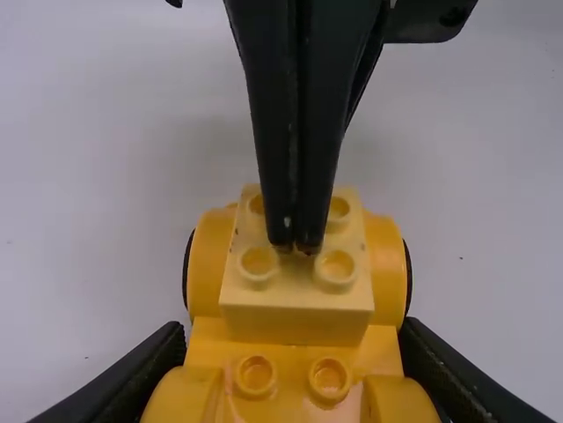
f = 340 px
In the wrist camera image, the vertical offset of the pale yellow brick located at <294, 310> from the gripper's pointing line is 22 mm up.
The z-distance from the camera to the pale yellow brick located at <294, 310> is 74 mm.
